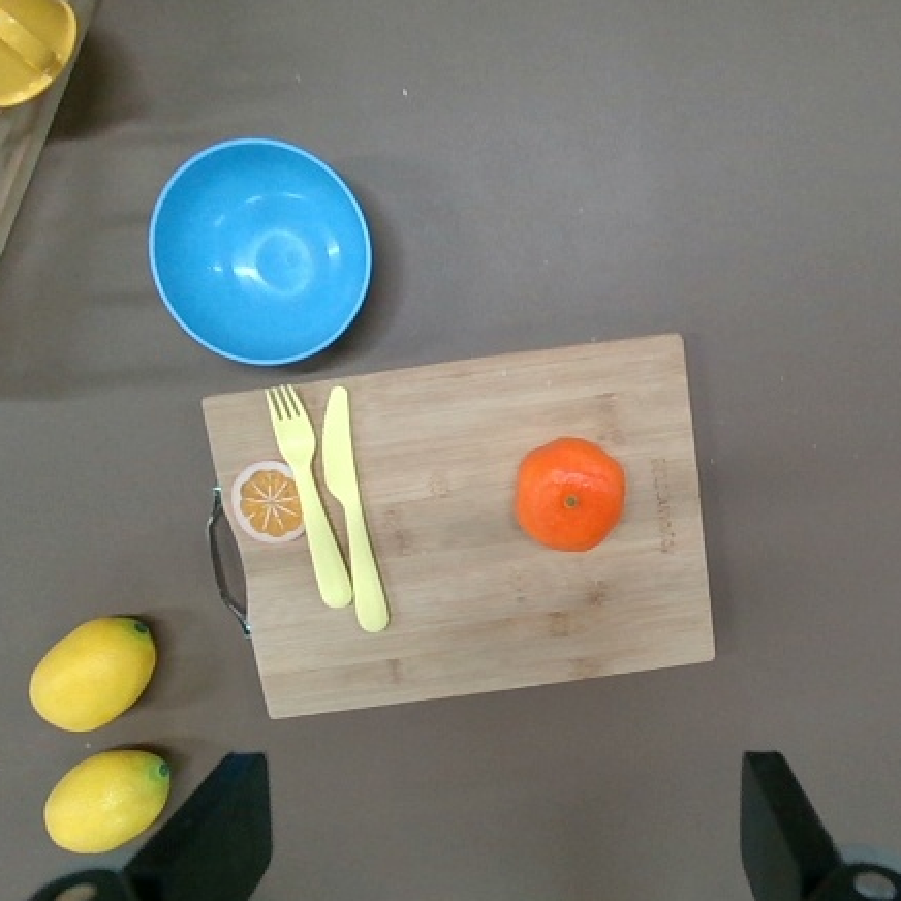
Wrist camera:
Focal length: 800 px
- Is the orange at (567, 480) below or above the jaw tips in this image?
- above
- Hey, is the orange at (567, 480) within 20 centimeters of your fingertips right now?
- no
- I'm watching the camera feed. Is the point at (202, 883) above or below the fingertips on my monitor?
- below
